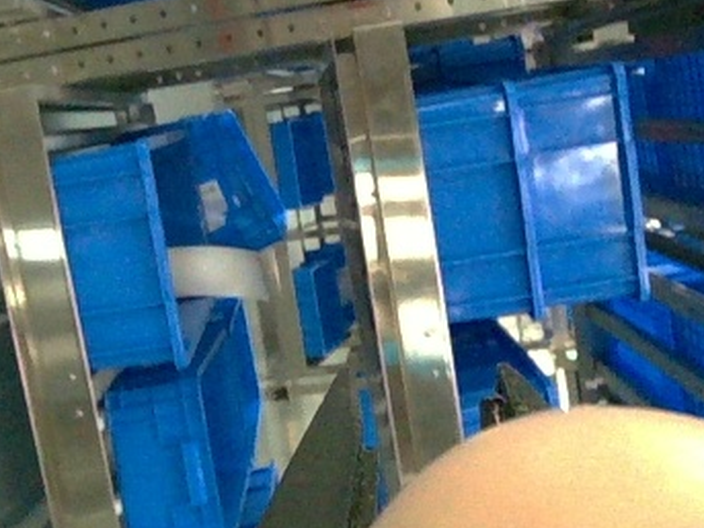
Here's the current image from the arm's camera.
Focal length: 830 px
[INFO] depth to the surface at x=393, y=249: 116.0cm.
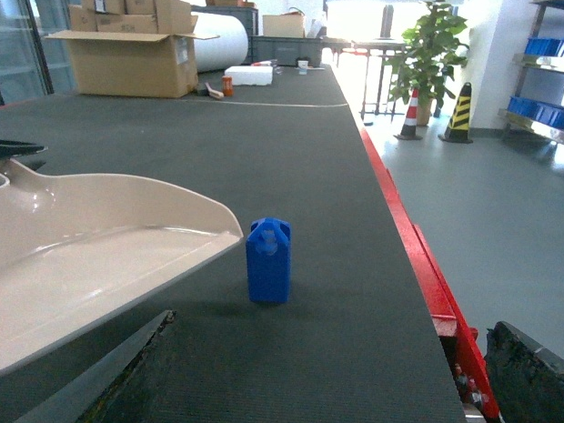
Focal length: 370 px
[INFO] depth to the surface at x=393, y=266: 48.7cm.
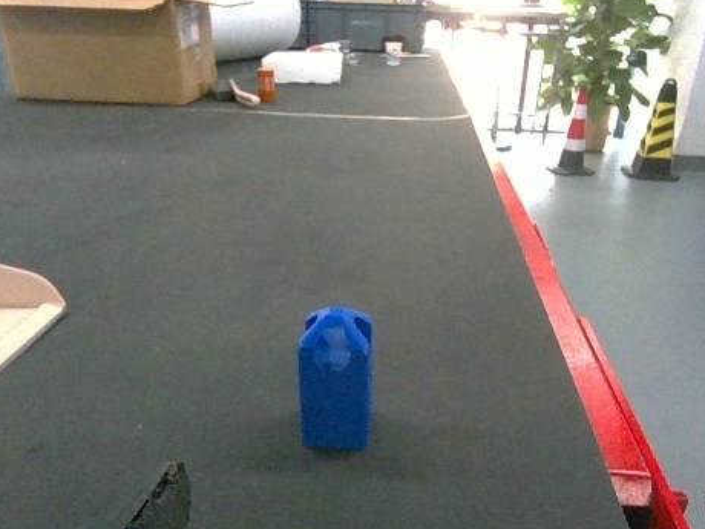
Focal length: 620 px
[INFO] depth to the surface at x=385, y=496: 37.1cm.
